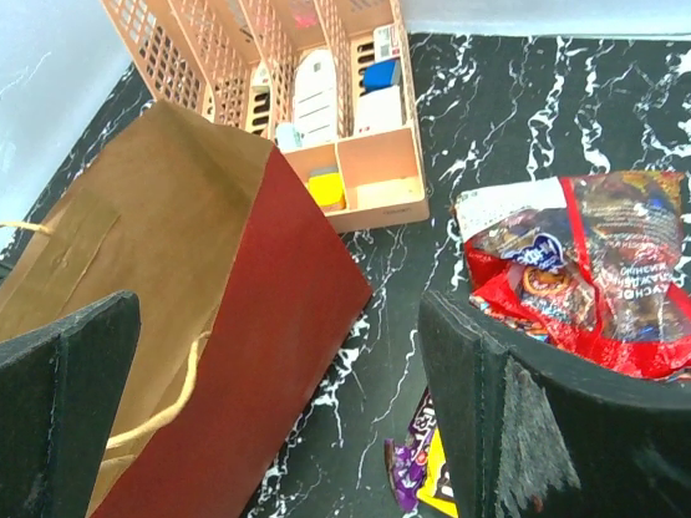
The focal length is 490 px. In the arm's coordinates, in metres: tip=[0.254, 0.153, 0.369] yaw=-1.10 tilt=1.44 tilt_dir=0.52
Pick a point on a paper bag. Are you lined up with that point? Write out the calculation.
Paper bag: at (187, 196)
Going straight down, the gripper lands at: (429, 447)
Offset right in the image: about -0.165 m
Offset up in the image: about 0.204 m
Image right, in the arm's axes = (cos(yaw), sin(yaw)) = (cos(-1.10), sin(-1.10)) = (0.454, -0.891)
Image up, in the arm's axes = (-sin(yaw), cos(yaw)) = (0.891, 0.454)
Move = offset right * image right + offset up * image up = -0.165 * (0.454, -0.891) + 0.204 * (0.891, 0.454) = (0.107, 0.240) m
New position = tip + move = (0.254, 0.153) + (0.107, 0.240) = (0.361, 0.393) m
Distance to move = sqrt(0.107^2 + 0.240^2) = 0.263 m
Lined up (within 0.02 m)? 0.263 >= 0.02, so no
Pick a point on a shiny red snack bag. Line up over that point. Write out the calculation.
Shiny red snack bag: at (572, 257)
Going straight down, the gripper lands at: (429, 447)
Offset right in the image: about 0.137 m
Offset up in the image: about 0.124 m
Image right, in the arm's axes = (cos(yaw), sin(yaw)) = (cos(-1.10), sin(-1.10)) = (0.454, -0.891)
Image up, in the arm's axes = (-sin(yaw), cos(yaw)) = (0.891, 0.454)
Move = offset right * image right + offset up * image up = 0.137 * (0.454, -0.891) + 0.124 * (0.891, 0.454) = (0.173, -0.066) m
New position = tip + move = (0.254, 0.153) + (0.173, -0.066) = (0.427, 0.087) m
Distance to move = sqrt(0.173^2 + (-0.066)^2) = 0.185 m
Lined up already (within 0.02 m)? 0.185 >= 0.02, so no
